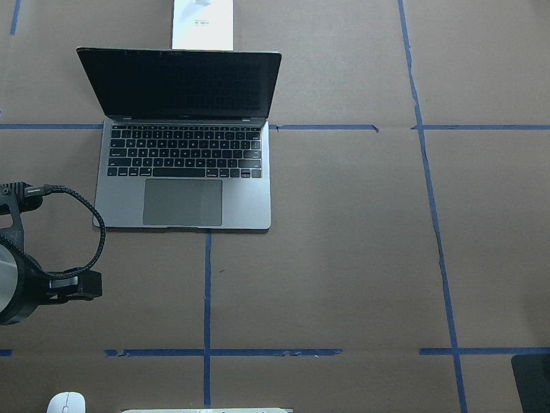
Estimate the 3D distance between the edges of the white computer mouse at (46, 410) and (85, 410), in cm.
5.6
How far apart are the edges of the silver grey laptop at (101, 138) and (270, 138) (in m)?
0.312
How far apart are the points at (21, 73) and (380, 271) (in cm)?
76.4
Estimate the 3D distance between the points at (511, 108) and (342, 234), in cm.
43.0
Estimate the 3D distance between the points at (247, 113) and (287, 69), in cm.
13.6
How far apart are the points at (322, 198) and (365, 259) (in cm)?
12.8
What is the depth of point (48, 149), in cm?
88.3
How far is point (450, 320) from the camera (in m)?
0.779
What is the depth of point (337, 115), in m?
0.906
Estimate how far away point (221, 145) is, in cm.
87.3
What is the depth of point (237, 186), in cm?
84.9
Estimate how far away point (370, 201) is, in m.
0.851
